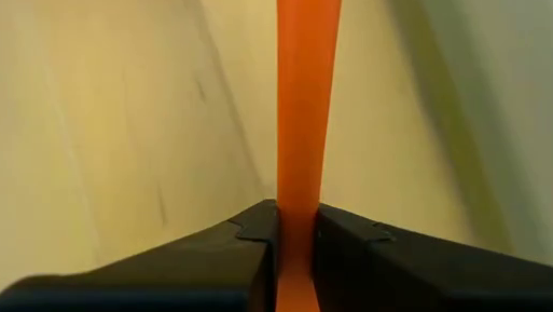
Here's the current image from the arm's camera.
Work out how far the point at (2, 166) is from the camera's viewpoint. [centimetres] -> 14.5 centimetres.
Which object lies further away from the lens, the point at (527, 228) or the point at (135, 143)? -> The point at (527, 228).
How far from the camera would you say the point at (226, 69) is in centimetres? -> 16.5 centimetres.
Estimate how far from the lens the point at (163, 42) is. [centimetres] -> 16.2 centimetres.
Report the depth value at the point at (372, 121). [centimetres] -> 17.5 centimetres.
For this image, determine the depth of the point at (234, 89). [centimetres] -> 16.5 centimetres.
